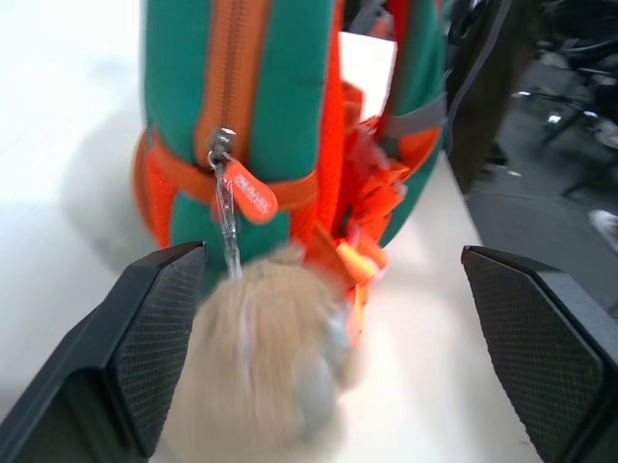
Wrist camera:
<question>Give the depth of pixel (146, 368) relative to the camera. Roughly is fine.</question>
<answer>Somewhere near 3 inches.</answer>
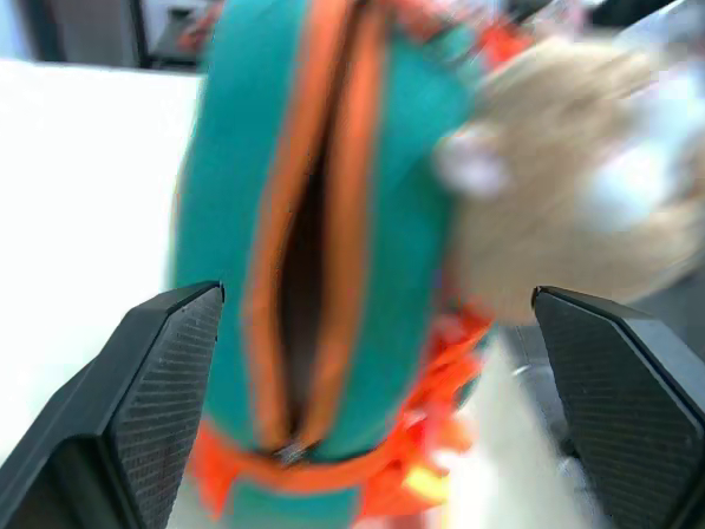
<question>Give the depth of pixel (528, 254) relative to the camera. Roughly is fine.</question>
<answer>Somewhere near 5 inches.</answer>
